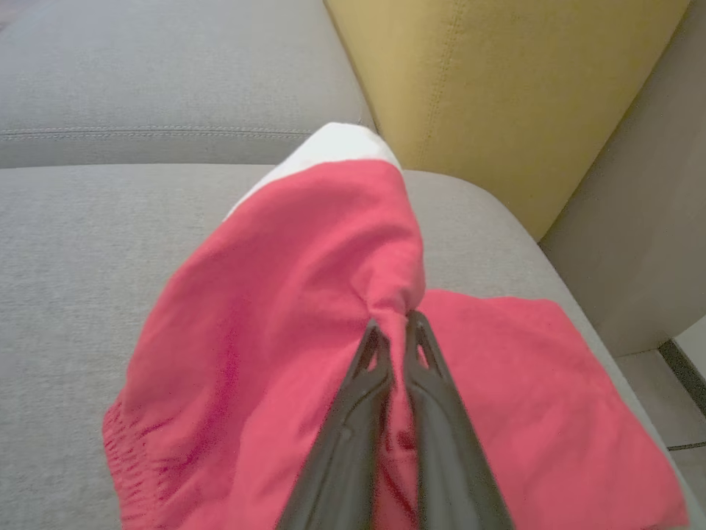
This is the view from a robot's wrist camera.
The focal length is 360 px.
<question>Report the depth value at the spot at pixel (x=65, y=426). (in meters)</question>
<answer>0.178</answer>
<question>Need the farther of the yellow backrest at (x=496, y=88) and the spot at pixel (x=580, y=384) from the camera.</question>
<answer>yellow backrest at (x=496, y=88)</answer>
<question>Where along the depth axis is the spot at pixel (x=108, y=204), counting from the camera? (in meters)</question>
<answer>0.299</answer>
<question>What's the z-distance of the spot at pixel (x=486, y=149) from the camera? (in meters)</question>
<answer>0.460</answer>
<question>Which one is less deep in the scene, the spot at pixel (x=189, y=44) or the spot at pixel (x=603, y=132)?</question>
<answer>spot at pixel (x=603, y=132)</answer>
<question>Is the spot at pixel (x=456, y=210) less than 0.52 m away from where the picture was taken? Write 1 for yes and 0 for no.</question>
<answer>1</answer>
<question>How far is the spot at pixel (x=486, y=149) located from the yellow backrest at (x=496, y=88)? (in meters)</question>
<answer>0.074</answer>
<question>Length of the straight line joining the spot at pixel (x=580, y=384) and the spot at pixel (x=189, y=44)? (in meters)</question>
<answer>0.656</answer>
